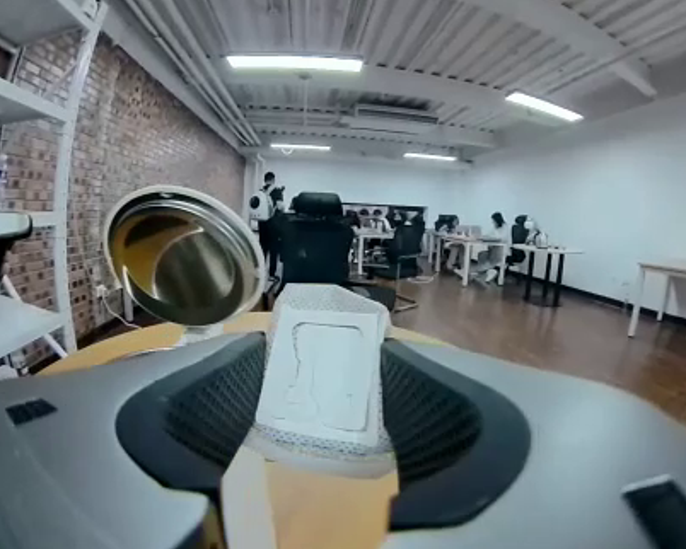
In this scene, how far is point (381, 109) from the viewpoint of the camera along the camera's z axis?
314.7 centimetres

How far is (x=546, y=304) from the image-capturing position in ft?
9.281

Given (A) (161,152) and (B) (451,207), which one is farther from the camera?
(B) (451,207)

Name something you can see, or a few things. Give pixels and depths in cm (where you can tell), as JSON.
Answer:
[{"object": "tea bag", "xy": [318, 375]}, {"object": "teapot", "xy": [181, 256], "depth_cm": 17.4}]

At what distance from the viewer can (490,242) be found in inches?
140.02

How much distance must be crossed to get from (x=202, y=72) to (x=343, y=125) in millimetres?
2502

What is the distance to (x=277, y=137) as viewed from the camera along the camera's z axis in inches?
158.55

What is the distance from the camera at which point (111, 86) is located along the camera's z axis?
1170 mm

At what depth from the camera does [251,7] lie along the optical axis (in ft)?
4.472

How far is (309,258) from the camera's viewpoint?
167.7 cm

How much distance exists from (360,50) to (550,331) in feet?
11.238

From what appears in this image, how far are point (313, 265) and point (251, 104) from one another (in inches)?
133.65

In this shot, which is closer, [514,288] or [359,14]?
[359,14]

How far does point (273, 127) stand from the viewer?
12.301 feet

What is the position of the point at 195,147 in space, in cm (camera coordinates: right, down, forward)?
(-193.3, -158.0, 275.4)

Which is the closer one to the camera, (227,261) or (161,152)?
(227,261)

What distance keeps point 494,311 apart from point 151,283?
10.533ft

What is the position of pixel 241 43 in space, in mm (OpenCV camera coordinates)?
(-1052, -2328, 1848)
